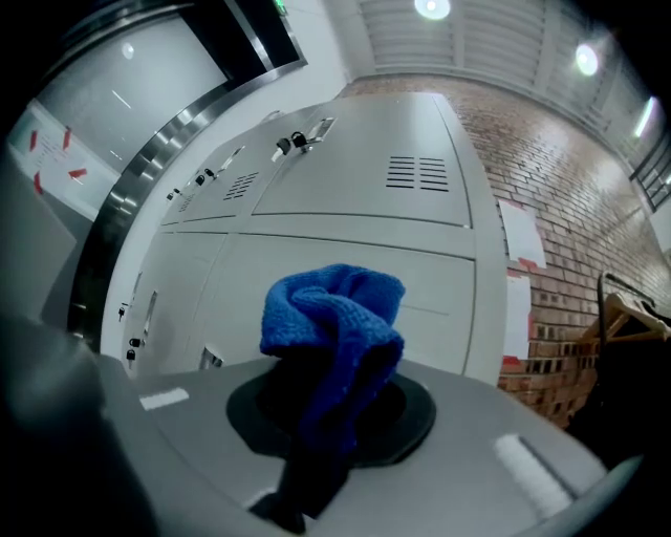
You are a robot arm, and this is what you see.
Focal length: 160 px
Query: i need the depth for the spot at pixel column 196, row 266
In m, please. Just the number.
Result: 0.201
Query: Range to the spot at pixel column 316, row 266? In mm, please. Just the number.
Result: 139
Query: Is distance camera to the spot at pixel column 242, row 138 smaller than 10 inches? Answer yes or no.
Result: no
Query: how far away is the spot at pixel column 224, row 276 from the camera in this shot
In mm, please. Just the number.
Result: 171
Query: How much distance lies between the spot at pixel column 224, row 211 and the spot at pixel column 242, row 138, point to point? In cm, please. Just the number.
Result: 42.2
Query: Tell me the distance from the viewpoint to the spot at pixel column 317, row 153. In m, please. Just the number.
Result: 0.214
